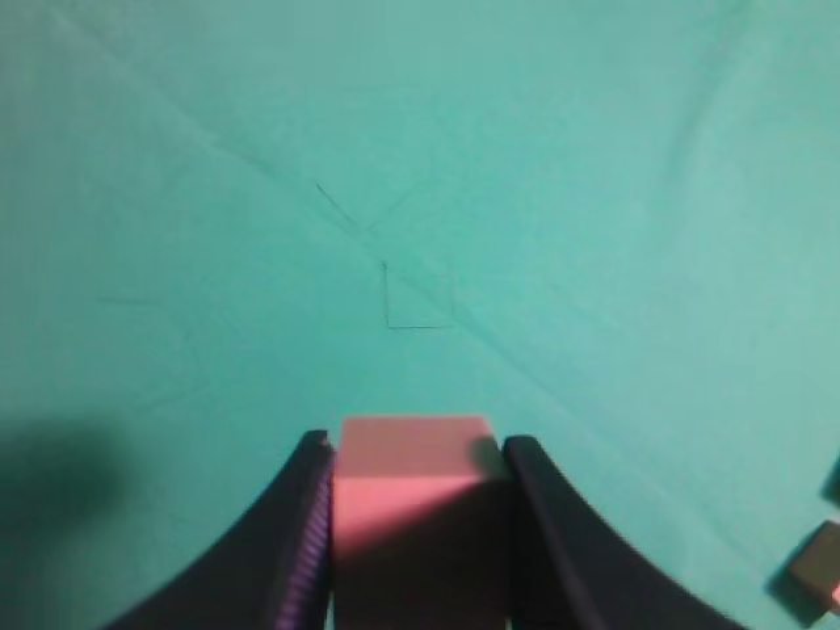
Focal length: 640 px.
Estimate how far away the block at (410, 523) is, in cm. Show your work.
Actual span ≈ 2.8 cm
Edge pixels: (334, 523), (508, 523)
Apparent span = 508 - 334 = 174 px
Depth = focal length × actual span / apparent span = 640 × 2.8 / 174 = 10.3 cm
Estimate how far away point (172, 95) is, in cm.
27.2
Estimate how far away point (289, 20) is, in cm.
27.7
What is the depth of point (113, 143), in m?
0.27
